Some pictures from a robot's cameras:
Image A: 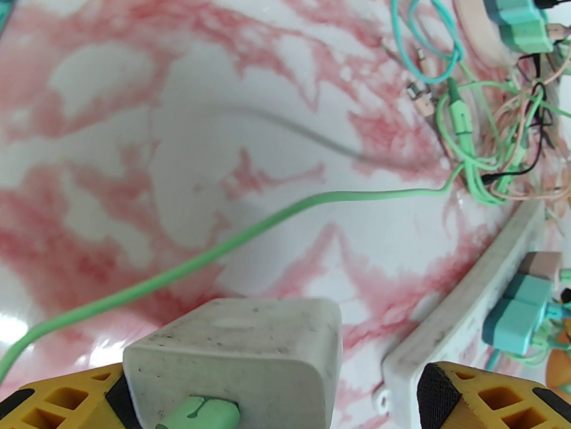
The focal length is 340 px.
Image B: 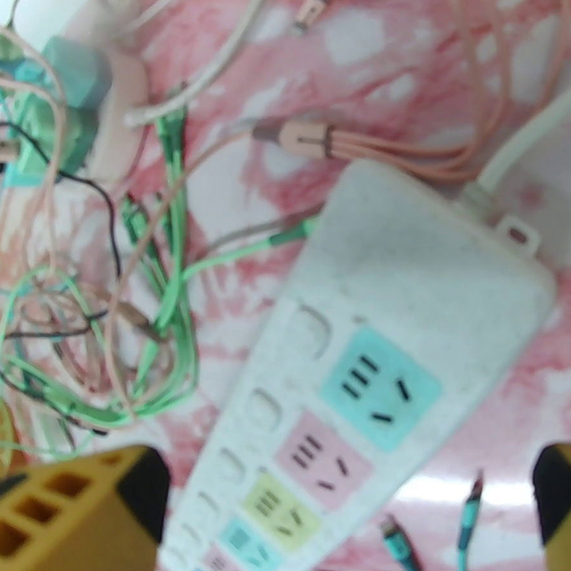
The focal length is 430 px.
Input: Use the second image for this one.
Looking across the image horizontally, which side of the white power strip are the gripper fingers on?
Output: left
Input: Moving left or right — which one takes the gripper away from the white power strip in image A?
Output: left
